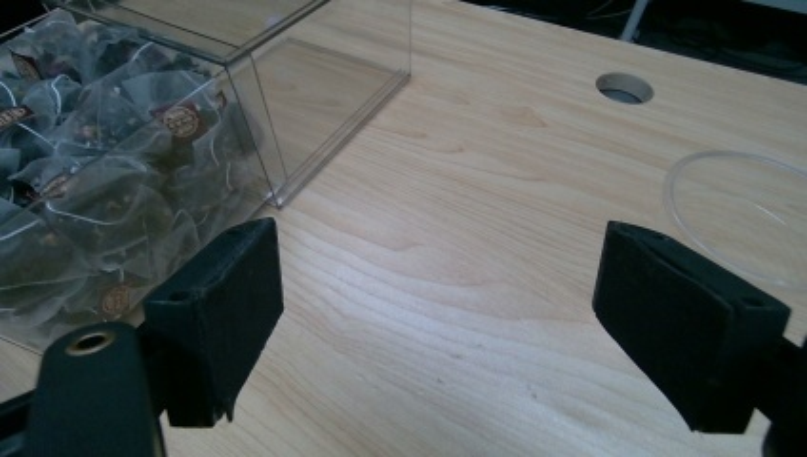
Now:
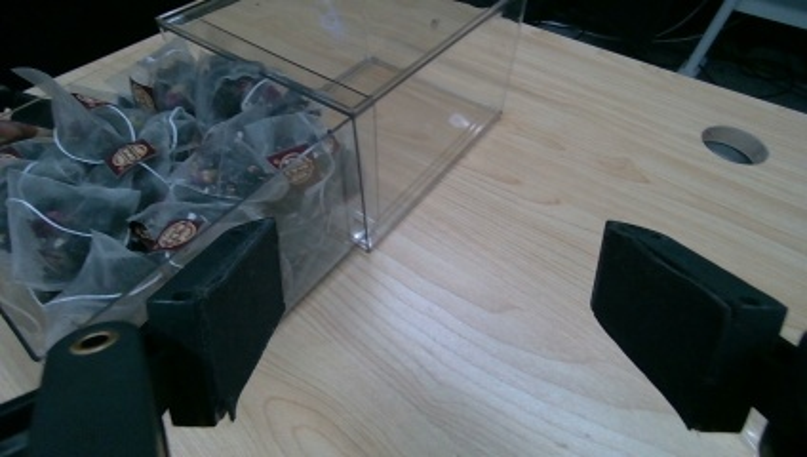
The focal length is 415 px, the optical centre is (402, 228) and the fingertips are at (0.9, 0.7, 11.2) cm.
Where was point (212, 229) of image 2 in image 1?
[87, 175]
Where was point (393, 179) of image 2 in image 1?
[303, 143]
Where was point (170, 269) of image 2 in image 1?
[52, 216]
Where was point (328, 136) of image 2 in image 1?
[219, 95]
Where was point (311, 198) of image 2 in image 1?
[201, 151]
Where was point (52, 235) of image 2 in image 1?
out of view
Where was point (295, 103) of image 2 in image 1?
[183, 65]
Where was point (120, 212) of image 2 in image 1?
[2, 172]
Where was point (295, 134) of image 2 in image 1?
[178, 90]
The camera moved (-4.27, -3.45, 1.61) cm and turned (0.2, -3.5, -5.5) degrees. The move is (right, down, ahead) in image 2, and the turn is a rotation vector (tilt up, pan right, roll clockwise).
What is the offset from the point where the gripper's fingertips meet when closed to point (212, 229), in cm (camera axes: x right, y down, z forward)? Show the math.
In image 1: (87, 175)
Lens distortion: small
Corrected for the turn = (87, 175) rotated by (-0.2, 3.5, 5.5) degrees = (131, 151)
Parallax in x = 131 - 212 = -81 px
Pixels from centre = 131 - 402 = -271 px
Depth = (focal length · move right - pixels from centre · move ahead) / parallax = (415 · (-4.27) - (-271) · 1.61) / (-81) = (-1772.05 - (-436.31)) / (-81) = -1335.74 / (-81) = 16.5 cm
Right of the camera = (x - centre x) · depth / focal length = (212 - 402) · 16.5 / 415 = -7.6 cm
Down from the camera = (y - centre y) · depth / focal length = (229 - 228) · 16.5 / 415 = 0.0 cm
Offset = (right, down, depth) - fingertips = (-7.6, 0.0, 16.5) - (0.9, 0.7, 11.2) = (-8.5, -0.7, 5.3) cm
Would closing now pinch that exact spot? no
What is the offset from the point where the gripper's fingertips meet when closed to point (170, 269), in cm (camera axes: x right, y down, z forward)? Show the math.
In image 1: (52, 216)
Lens distortion: small
Corrected for the turn = (52, 216) rotated by (-0.2, 3.5, 5.5) degrees = (96, 187)
Parallax in y = 187 - 269 = -82 px
Pixels from centre = 187 - 228 = -41 px
Depth = (focal length · move down - pixels from centre · move ahead) / parallax = (415 · (-3.45) - (-41) · 1.61) / (-82) = (-1431.75 - (-66.01)) / (-82) = -1365.74 / (-82) = 16.7 cm
Right of the camera = (x - centre x) · depth / focal length = (170 - 402) · 16.7 / 415 = -9.3 cm
Down from the camera = (y - centre y) · depth / focal length = (269 - 228) · 16.7 / 415 = 1.6 cm
Offset = (right, down, depth) - fingertips = (-9.3, 1.6, 16.7) - (0.9, 0.7, 11.2) = (-10.2, 0.9, 5.5) cm
Would closing now pinch that exact spot? no
